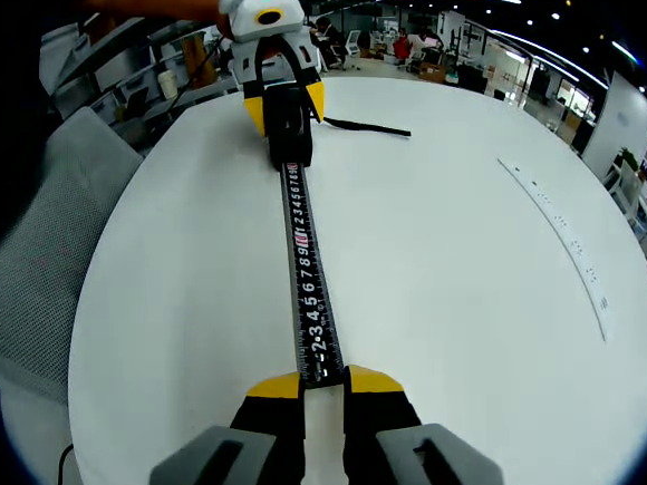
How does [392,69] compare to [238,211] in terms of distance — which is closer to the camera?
[238,211]

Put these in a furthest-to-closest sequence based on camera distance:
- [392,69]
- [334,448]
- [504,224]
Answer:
[392,69] > [504,224] > [334,448]

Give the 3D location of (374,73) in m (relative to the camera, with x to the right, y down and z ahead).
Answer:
(0.829, -2.882, 3.158)

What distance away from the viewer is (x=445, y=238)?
0.585ft

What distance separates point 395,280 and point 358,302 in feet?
0.103

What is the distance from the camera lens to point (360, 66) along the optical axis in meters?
3.516

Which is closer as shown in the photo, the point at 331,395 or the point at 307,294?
the point at 331,395

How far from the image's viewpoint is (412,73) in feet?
11.151

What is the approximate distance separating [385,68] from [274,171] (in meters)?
4.755

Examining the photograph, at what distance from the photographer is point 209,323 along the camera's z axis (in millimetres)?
142

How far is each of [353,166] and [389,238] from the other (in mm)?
100

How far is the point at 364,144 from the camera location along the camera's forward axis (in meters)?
0.271

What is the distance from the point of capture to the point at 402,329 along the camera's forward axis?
0.135 meters

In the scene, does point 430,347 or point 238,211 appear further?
point 238,211

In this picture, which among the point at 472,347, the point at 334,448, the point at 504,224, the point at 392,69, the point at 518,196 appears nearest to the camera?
the point at 334,448

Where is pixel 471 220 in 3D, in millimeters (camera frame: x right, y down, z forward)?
(138, -23, 190)

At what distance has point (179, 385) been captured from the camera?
0.113m

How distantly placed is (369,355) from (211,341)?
0.103 meters

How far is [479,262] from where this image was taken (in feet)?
0.530

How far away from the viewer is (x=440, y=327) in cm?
13.4

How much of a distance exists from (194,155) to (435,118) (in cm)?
39.4

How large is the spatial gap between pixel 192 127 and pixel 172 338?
407mm

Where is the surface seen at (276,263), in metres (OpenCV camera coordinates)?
(-0.035, 0.015, 0.170)
